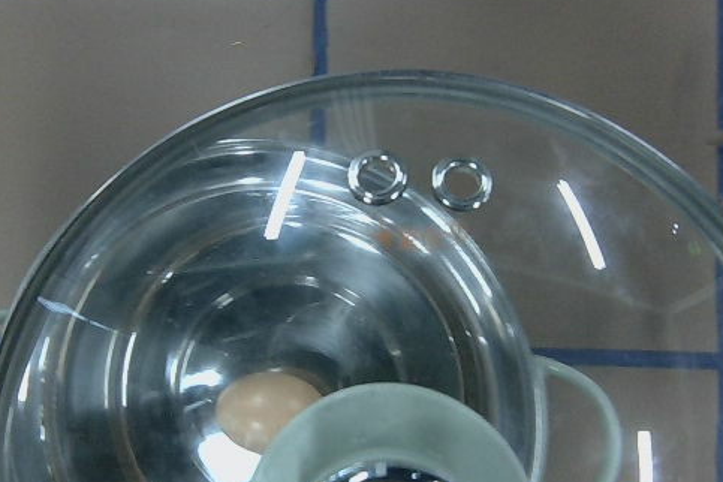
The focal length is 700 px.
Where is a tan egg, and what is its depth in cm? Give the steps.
Pixel: (259, 404)
Edges: (227, 435), (291, 375)
Size in pixels = sqrt((291 - 227)**2 + (435 - 375)**2) = 88 px
Real size ~ 3.2 cm
Depth = focal length * real size / size in pixels = 700 * 3.2 / 88 = 25.5 cm
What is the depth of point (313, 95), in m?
0.207
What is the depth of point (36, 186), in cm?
45.3
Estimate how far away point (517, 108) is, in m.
0.205
